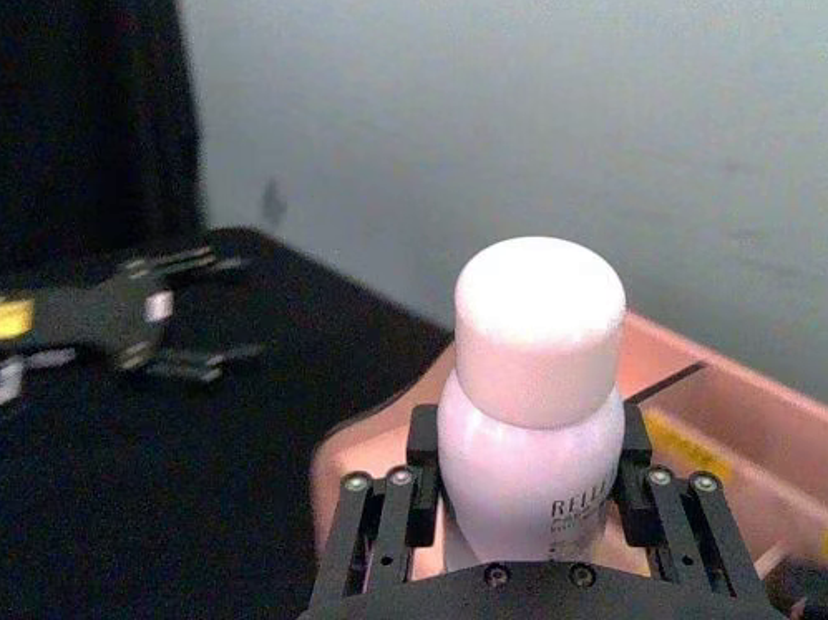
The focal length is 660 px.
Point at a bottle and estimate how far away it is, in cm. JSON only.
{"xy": [530, 413], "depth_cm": 12.1}
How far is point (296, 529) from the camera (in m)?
0.405
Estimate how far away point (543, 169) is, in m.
0.522
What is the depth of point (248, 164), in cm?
89.4
